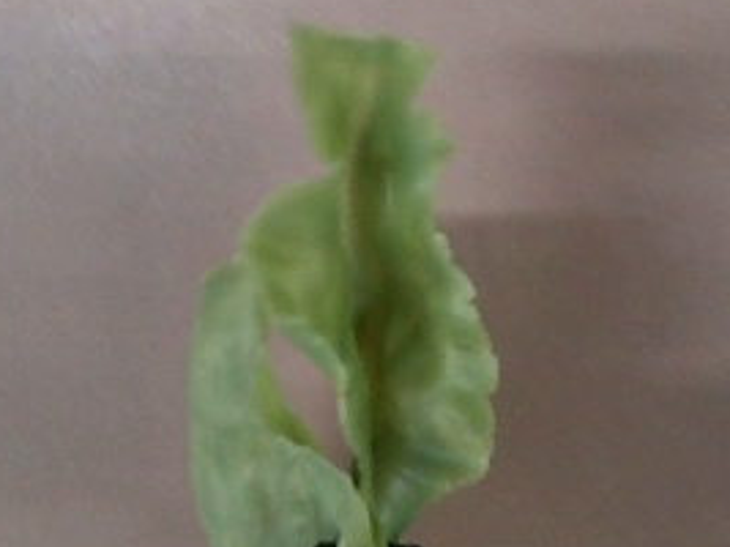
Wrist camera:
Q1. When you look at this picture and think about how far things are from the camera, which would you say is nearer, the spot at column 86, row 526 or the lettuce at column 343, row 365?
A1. the lettuce at column 343, row 365

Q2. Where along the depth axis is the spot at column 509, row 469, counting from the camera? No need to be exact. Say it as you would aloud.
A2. two hundred forty-six millimetres

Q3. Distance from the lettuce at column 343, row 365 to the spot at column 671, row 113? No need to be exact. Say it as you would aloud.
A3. one hundred thirteen millimetres

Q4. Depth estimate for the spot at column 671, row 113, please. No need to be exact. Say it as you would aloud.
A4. two hundred twenty-two millimetres

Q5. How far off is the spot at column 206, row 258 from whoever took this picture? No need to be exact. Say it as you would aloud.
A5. two hundred forty-seven millimetres

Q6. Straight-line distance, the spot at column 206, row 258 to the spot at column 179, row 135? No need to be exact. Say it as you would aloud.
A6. twenty-nine millimetres

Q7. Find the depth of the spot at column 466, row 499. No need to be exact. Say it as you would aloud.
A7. two hundred forty-nine millimetres

